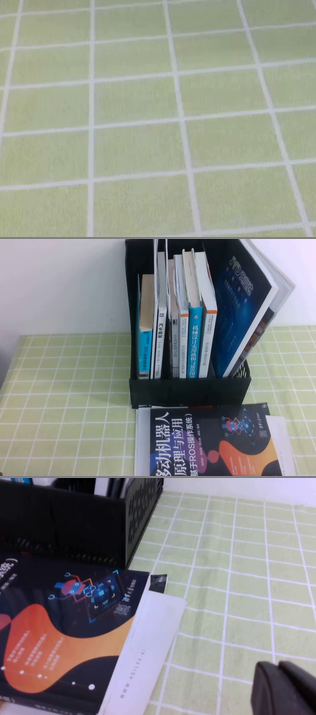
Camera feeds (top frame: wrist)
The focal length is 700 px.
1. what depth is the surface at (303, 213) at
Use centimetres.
31.8cm.
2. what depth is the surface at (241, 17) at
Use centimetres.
44.9cm.
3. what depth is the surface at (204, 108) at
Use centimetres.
38.1cm.
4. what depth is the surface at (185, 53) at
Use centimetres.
42.3cm.
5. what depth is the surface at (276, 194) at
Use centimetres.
32.8cm.
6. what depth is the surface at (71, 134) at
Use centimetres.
37.2cm.
